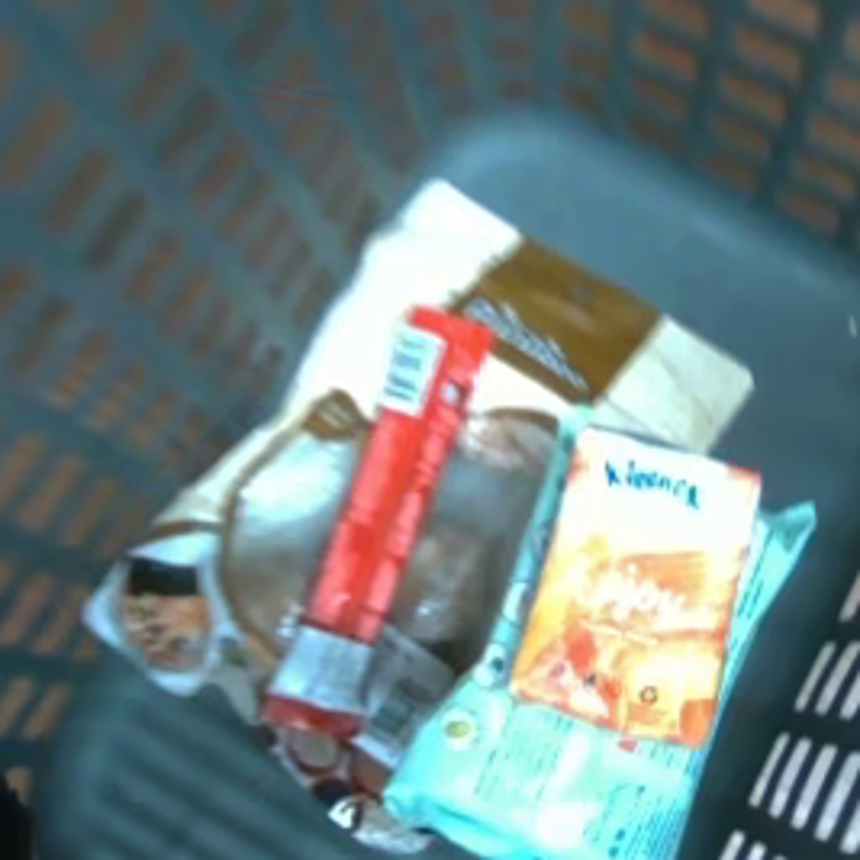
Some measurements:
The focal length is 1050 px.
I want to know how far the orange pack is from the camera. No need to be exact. 27 cm.
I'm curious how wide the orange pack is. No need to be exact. It measures about 5 cm.
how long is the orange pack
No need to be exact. around 7 cm
